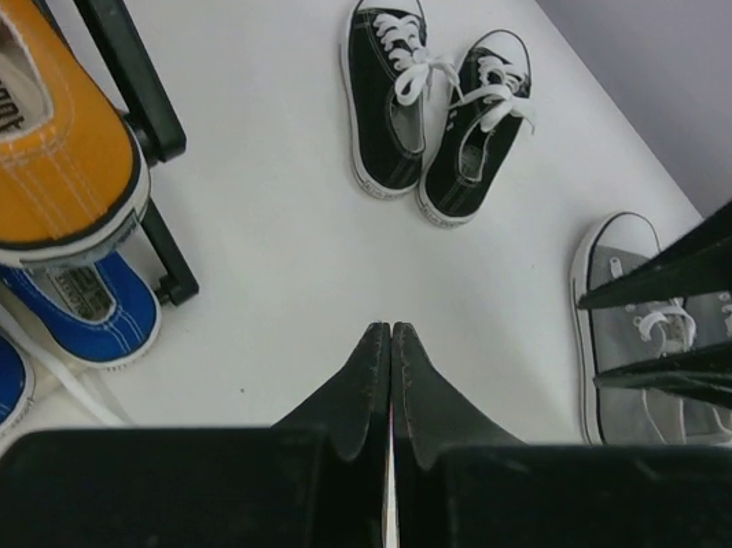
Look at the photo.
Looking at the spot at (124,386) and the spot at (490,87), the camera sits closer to the spot at (124,386).
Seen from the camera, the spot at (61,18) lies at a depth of 50.3 centimeters.
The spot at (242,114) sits 51.2 centimeters from the camera.
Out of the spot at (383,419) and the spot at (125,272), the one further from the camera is the spot at (125,272).
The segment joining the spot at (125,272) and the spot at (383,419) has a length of 31.4 centimeters.
